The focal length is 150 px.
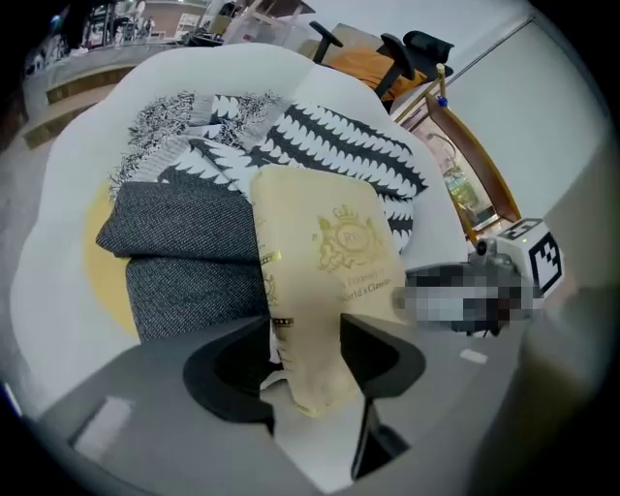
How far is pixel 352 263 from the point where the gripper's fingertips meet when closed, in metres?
0.050

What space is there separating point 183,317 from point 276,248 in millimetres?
100

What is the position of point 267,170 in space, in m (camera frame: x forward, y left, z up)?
(0.114, 0.031, 0.063)

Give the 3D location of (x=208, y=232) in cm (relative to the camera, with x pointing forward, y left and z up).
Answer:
(12.1, 8.9, 1.1)

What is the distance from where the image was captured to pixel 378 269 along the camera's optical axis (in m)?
0.130

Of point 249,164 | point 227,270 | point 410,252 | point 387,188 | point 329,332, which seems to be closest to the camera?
point 329,332

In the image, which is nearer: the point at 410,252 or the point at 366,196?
the point at 366,196

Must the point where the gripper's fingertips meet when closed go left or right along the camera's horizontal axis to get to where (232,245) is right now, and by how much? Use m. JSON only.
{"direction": "left", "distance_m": 0.079}

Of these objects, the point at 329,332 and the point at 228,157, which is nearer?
the point at 329,332

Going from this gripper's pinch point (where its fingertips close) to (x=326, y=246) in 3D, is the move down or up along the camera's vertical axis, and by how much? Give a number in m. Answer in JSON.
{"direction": "up", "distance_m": 0.052}

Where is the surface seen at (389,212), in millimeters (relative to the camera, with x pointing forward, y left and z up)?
(224, -144, 54)

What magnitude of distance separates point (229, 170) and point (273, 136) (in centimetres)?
12.7

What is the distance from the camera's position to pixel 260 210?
4.28 inches

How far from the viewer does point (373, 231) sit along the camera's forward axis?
0.137 meters

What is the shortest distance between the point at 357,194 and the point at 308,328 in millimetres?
135

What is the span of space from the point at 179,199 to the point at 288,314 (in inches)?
5.61

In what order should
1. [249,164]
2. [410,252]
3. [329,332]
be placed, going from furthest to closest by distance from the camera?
[410,252] → [249,164] → [329,332]

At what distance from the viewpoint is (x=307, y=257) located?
10.8cm

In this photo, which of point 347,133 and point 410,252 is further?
point 410,252

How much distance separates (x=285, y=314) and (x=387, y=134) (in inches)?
17.39

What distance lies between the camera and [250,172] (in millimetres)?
158

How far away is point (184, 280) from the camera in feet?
0.347

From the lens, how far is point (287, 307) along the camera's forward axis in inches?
4.05

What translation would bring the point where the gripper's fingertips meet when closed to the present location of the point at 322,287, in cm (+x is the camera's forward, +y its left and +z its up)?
(0.1, -0.5, 2.0)

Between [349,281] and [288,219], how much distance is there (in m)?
0.070

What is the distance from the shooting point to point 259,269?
0.505ft

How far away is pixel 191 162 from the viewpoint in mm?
130
